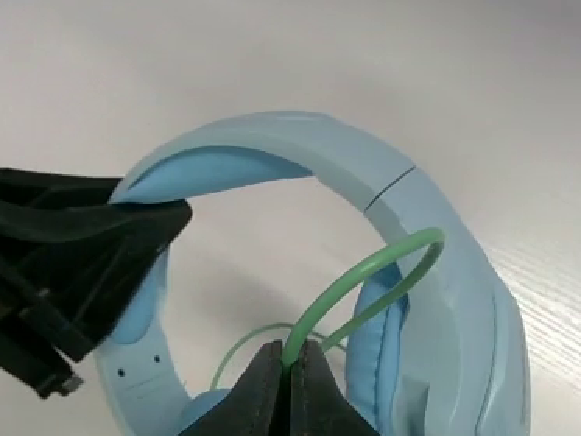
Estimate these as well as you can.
Query: Compared with the point at [531, 98], is the point at [41, 226] closer to the camera? Yes or no?
Result: yes
Query: Which of these is closer to the viewer: the point at [402, 304] or the point at [55, 357]?
Result: Comparing the point at [402, 304] with the point at [55, 357], the nearer to the camera is the point at [402, 304].
Query: Using depth, how far is the point at [531, 98] from the point at [56, 362]?
Result: Going straight from the point at [531, 98] to the point at [56, 362] covers 40.4cm.
Query: ok so the point at [38, 290] and the point at [246, 49], which one is further away from the camera in this shot
Result: Of the point at [38, 290] and the point at [246, 49], the more remote from the camera is the point at [246, 49].
Query: Could you estimate how far the point at [56, 362] is from the camera?
Result: The distance between the lens and the point at [56, 362] is 24.5cm.
Query: How far does the point at [55, 357] sit from the point at [38, 290]?
Result: The actual distance between the point at [38, 290] and the point at [55, 357] is close to 3.4cm.
